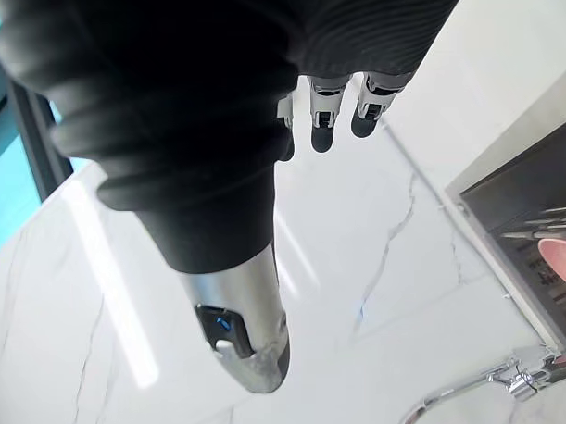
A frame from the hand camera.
Q: The spot at pixel <171, 351> and the spot at pixel <406, 201>: distance? I need it in metres.
A: 0.607m
Q: The spot at pixel <372, 94> and the spot at pixel <97, 265>: distance? I need it in metres.
A: 0.805m
Q: The spot at pixel <273, 280> and the spot at pixel <274, 115>: distance? I need it in metres.
A: 0.044m
Q: Is the camera closer to the spot at pixel <274, 115> than to the spot at pixel <372, 94>?
A: yes
Q: What distance is the spot at pixel <171, 351> from the camera at? I need it in metres.
A: 0.620m
Q: Distance from camera: which is greater, the spot at pixel <273, 280> or the spot at pixel <406, 201>?
A: the spot at pixel <406, 201>
